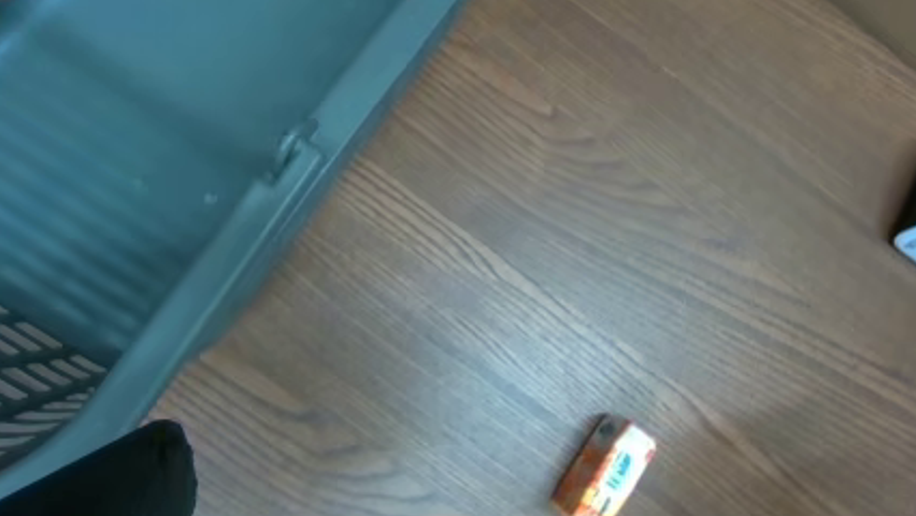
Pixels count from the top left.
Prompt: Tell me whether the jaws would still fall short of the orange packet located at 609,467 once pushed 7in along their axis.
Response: yes

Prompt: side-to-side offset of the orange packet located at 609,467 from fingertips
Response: right 4.1cm

